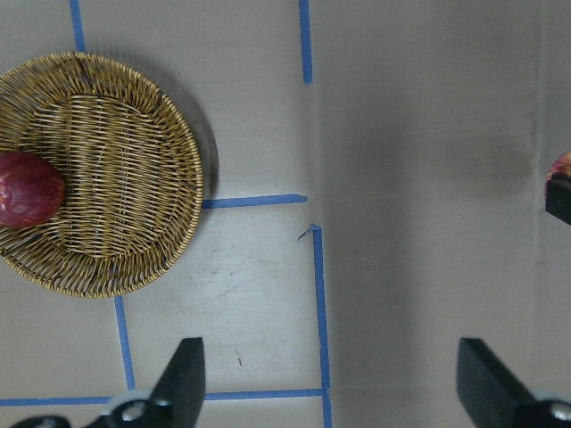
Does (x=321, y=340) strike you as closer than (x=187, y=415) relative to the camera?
No

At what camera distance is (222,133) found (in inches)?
17.58

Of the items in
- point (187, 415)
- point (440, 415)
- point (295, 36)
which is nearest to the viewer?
point (187, 415)

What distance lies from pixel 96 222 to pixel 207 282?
140 mm

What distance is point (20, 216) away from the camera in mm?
400

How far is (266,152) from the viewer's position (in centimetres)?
44.8

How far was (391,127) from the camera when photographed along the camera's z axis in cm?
43.8

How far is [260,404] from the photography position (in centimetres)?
50.1

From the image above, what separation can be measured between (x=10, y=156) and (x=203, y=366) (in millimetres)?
362

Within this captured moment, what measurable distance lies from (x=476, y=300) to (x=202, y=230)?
0.32 meters

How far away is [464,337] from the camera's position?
485 mm

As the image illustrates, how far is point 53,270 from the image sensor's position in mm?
452

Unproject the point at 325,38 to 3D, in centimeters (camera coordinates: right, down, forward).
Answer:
(3.8, -18.2, 42.6)

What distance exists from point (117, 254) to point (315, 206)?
0.23 metres

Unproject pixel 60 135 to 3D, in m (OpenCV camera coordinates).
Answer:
(-0.246, -0.086, 0.447)

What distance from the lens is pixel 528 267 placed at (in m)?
0.46

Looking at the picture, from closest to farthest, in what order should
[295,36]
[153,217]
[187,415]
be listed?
[187,415], [295,36], [153,217]

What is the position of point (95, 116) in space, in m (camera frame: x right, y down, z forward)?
(-0.206, -0.106, 0.441)

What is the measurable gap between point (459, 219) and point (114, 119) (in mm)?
388

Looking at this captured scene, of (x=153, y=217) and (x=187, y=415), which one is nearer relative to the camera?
(x=187, y=415)

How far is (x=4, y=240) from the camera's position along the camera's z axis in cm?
44.2

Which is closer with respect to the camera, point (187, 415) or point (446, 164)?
point (187, 415)

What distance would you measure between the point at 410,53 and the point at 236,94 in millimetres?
185
